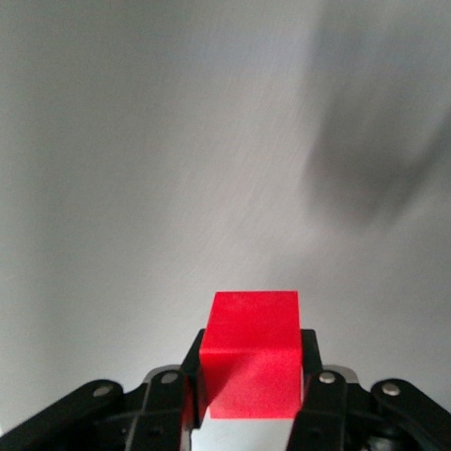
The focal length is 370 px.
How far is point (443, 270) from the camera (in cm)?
19.9
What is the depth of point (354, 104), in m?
0.167
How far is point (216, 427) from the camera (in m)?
0.343
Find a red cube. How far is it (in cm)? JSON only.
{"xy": [250, 349], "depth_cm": 12.3}
